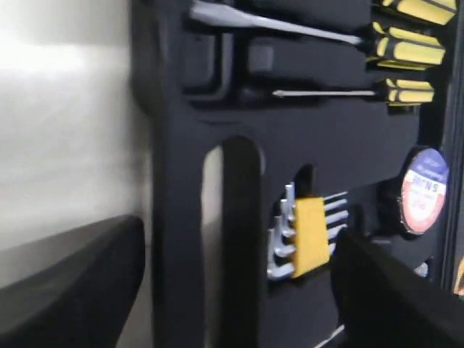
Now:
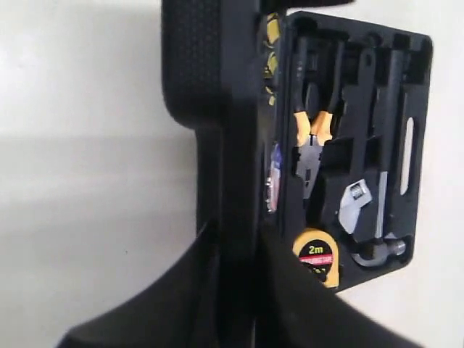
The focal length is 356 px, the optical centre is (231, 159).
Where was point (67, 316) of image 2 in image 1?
out of view
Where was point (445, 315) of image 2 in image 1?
out of view
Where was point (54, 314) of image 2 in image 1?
out of view
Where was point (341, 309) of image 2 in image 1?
on the gripper
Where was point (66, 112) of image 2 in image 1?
out of view
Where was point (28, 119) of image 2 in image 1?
out of view
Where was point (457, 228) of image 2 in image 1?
out of view
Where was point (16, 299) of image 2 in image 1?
out of view
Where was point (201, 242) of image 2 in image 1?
on the gripper
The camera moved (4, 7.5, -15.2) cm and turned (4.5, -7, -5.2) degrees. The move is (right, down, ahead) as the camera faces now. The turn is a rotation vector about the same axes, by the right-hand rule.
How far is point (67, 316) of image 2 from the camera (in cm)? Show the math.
Match in image 1: out of view, so can't triangulate
Estimated depth ~ 26.6 cm
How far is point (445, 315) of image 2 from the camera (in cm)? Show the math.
Match in image 1: out of view, so can't triangulate
Estimated depth ~ 56.6 cm
